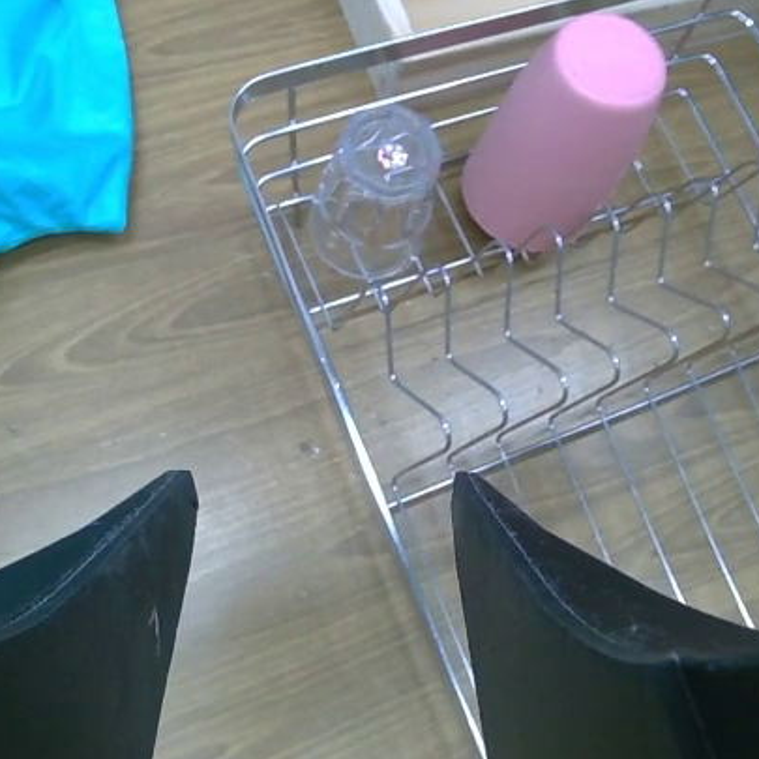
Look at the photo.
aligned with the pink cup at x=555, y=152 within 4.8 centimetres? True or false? False
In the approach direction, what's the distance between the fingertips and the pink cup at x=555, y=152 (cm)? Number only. 21.9
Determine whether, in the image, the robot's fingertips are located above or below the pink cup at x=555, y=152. Below
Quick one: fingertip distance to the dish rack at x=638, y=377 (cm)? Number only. 32.7
